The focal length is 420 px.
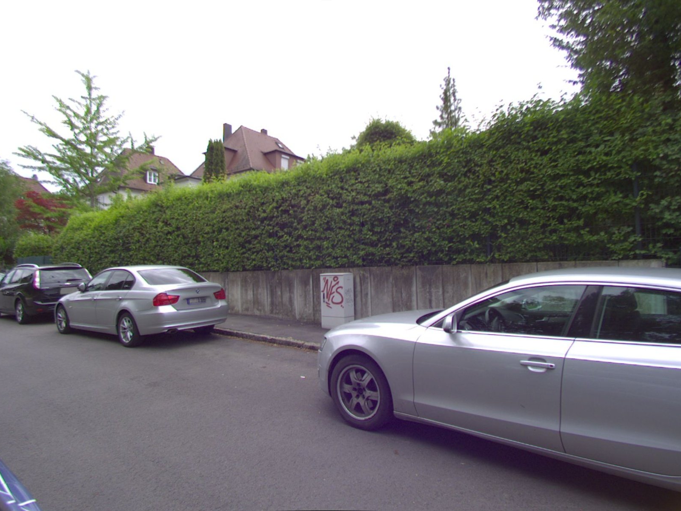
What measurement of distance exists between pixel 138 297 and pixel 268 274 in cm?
327

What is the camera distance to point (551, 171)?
20.4ft

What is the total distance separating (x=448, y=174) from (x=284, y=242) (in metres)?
4.30

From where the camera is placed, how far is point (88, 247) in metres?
15.7

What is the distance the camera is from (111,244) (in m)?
15.0

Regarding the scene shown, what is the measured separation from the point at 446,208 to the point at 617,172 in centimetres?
242

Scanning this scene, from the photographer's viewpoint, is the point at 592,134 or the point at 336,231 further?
the point at 336,231

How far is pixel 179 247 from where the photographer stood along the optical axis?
12.3 meters

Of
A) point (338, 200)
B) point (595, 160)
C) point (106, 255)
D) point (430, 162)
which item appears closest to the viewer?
point (595, 160)

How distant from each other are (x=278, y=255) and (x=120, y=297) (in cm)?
348

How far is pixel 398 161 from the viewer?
8.22m

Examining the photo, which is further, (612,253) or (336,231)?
(336,231)

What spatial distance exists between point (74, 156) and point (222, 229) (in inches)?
839

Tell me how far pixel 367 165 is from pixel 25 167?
91.1 feet

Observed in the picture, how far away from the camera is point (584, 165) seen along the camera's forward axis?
19.9 ft

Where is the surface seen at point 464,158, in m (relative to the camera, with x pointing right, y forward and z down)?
(2.10, 7.27, -1.60)

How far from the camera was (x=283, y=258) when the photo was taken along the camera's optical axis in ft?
32.1

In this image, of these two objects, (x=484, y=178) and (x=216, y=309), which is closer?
(x=484, y=178)

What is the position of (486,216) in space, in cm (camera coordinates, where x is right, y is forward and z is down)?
(238, 700, -63)

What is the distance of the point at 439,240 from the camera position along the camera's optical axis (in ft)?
24.3

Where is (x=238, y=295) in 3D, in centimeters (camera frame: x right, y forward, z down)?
(-256, 1064, 98)

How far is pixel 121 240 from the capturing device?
1433cm

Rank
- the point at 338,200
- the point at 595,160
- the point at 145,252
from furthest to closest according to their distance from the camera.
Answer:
the point at 145,252 > the point at 338,200 > the point at 595,160
